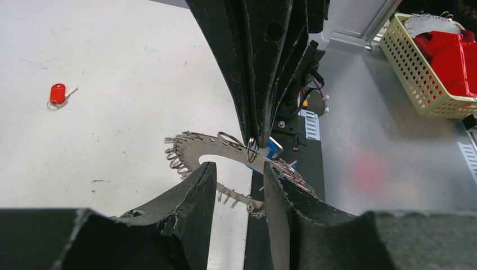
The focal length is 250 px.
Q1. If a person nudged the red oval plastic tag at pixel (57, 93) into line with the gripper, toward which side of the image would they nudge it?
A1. right

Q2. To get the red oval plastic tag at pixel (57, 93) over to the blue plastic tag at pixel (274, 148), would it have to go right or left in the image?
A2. right

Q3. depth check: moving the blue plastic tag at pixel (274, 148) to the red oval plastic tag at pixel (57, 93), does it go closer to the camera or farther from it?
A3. farther

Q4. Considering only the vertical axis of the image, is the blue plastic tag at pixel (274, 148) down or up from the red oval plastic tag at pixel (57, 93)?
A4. down

